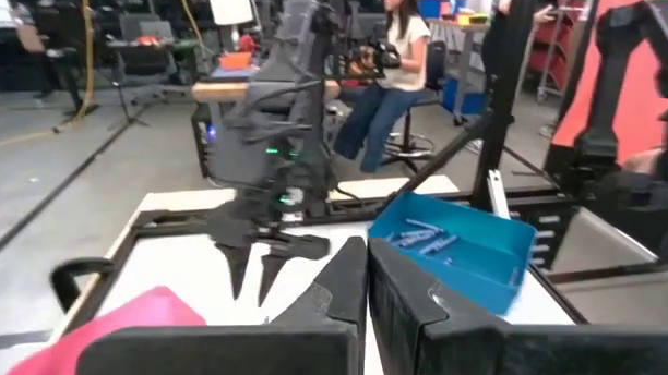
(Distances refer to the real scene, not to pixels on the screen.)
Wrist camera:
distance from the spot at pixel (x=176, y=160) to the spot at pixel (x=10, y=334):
173 cm
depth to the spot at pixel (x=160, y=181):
259 cm
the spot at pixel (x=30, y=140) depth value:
327 cm
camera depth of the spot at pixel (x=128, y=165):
283 cm
